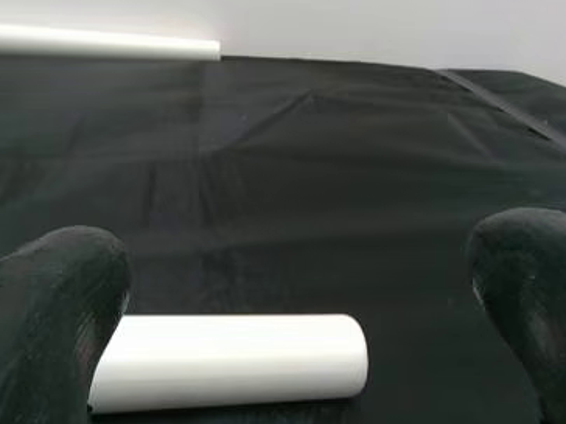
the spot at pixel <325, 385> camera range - 18.1cm.
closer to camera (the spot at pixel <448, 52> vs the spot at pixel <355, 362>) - The spot at pixel <355, 362>.
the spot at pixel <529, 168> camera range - 39.5cm.
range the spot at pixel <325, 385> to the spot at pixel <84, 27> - 54.2cm.
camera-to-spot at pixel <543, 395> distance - 8.4cm.
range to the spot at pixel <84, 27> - 61.9cm.
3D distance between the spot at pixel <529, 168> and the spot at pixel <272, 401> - 27.4cm.
